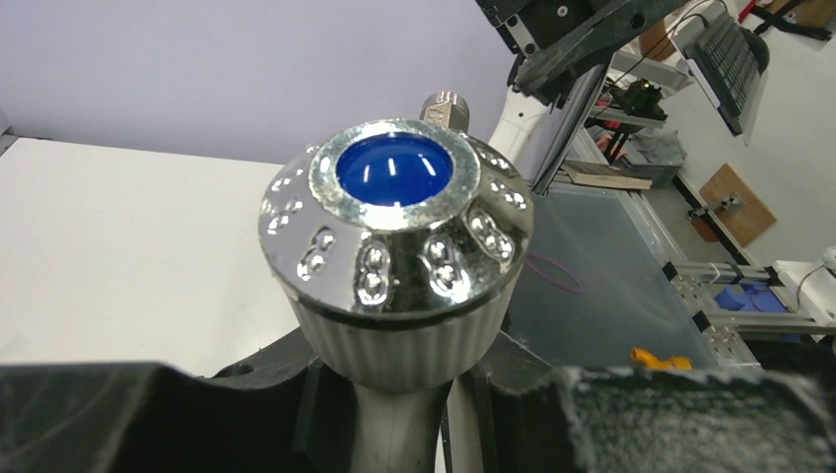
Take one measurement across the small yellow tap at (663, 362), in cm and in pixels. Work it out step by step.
Real size ~ 9.1 cm
Opposite edges: (631, 356), (690, 367)
Size in pixels = sqrt((690 - 631)**2 + (367 - 356)**2) = 60 px
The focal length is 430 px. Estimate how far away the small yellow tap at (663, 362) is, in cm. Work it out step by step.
Depth = focal length * real size / size in pixels = 430 * 9.1 / 60 = 65.2 cm
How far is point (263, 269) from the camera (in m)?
0.657
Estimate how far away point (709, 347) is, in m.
0.743
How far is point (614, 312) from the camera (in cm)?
75.4
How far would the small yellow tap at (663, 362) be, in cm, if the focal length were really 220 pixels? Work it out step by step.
Depth = focal length * real size / size in pixels = 220 * 9.1 / 60 = 33.4 cm
